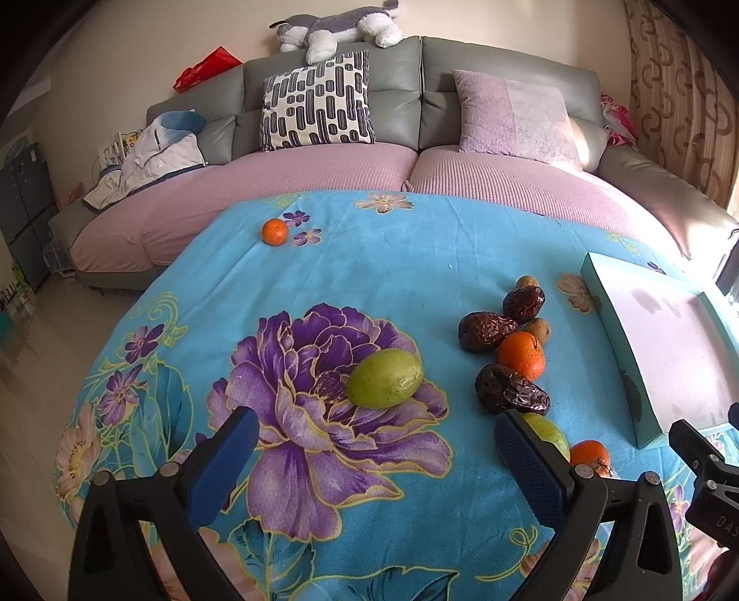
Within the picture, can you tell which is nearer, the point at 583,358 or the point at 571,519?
the point at 571,519

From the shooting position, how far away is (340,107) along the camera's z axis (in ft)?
2.276

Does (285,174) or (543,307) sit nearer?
(543,307)

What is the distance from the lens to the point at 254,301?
265mm

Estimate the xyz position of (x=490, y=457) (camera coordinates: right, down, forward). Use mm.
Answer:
(75, 85, 159)

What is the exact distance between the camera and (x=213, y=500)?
2.46 inches

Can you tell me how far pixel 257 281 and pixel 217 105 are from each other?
1.294 metres

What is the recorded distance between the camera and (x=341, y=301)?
263mm

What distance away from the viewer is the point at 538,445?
0.253 feet

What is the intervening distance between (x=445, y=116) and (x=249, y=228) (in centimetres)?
82.9

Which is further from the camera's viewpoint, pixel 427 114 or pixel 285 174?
pixel 427 114

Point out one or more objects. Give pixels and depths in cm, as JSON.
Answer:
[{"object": "green fruit", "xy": [384, 378], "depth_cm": 17.4}]

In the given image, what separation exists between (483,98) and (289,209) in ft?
2.395

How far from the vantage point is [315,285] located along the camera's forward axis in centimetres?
28.1

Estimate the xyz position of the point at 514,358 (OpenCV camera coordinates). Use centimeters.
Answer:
(9.9, 2.3, 18.4)

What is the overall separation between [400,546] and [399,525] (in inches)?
0.54

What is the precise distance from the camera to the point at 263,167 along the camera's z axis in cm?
64.4

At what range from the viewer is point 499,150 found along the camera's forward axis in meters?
0.646
